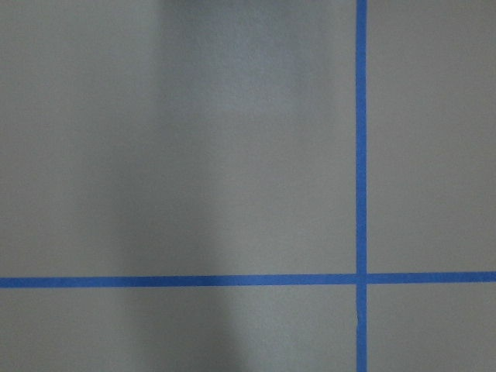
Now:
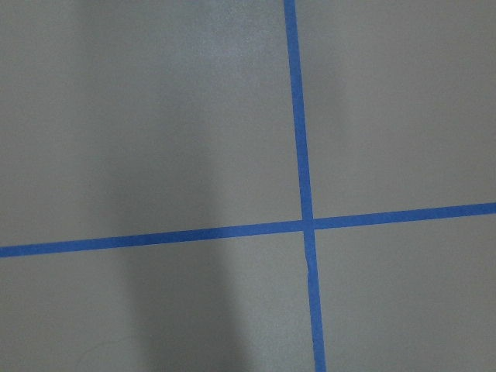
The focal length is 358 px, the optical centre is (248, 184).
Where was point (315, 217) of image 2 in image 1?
[369, 272]
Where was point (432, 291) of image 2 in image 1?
[475, 351]
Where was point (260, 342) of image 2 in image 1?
out of view
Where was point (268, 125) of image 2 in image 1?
[330, 180]
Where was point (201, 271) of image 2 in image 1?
[254, 316]
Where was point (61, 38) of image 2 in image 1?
[136, 79]
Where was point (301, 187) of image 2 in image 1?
[357, 242]
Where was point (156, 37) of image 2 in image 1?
[229, 87]
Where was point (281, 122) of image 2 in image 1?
[343, 178]
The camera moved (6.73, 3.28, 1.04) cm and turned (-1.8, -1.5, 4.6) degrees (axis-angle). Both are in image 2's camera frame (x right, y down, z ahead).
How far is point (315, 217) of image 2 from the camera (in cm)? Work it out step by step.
In image 1: (369, 272)
Lens distortion: small
With the camera's turn undone = (369, 272) rotated by (1.8, 1.5, -4.6) degrees = (385, 251)
Parallax in x = 385 − 315 = 70 px
Pixels from centre = 385 − 248 = 137 px
Depth = (focal length × move right − pixels from centre × move ahead) ÷ parallax = (358 × 6.73 − 137 × 1.04) ÷ 70 = (2409.34 − 142.48) ÷ 70 = 2266.86 ÷ 70 = 32.4 cm
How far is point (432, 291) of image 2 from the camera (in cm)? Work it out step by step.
In image 1: (475, 351)
Lens distortion: small
With the camera's turn undone = (475, 351) rotated by (1.8, 1.5, -4.6) degrees = (498, 321)
Parallax in x = 498 − 432 = 66 px
Pixels from centre = 498 − 248 = 250 px
Depth = (focal length × move right − pixels from centre × move ahead) ÷ parallax = (358 × 6.73 − 250 × 1.04) ÷ 66 = (2409.34 − 260) ÷ 66 = 2149.34 ÷ 66 = 32.6 cm
